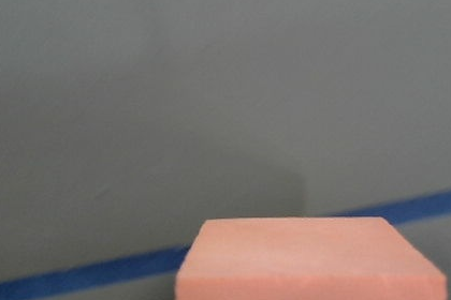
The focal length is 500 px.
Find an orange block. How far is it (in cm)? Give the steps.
Location: (290, 285)
Endpoints: (176, 286), (446, 286)
Span in the image = 446 - 176 = 270 px
Actual span ≈ 6.0 cm
Distance from the camera = focal length × actual span / span in the image = 500 × 6.0 / 270 = 11.1 cm
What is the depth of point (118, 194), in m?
0.190
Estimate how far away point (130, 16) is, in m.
0.192
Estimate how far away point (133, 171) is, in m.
0.190
